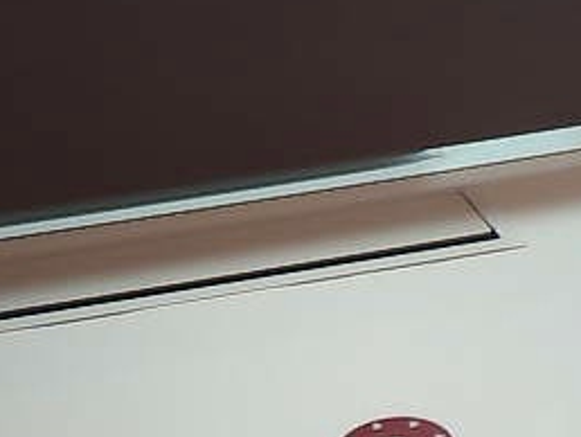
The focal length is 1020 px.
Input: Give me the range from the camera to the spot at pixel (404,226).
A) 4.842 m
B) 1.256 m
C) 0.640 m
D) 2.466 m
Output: C) 0.640 m
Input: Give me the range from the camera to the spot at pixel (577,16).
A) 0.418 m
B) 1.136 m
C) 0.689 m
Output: C) 0.689 m
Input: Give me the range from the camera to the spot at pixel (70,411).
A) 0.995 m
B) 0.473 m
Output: B) 0.473 m
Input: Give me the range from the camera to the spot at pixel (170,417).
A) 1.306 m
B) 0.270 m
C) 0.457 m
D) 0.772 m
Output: C) 0.457 m
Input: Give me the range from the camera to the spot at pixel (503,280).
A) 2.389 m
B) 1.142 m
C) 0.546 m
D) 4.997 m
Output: C) 0.546 m
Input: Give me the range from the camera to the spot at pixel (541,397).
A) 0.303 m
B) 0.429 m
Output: B) 0.429 m
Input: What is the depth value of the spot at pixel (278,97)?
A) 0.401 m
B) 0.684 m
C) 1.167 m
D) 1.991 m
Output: B) 0.684 m
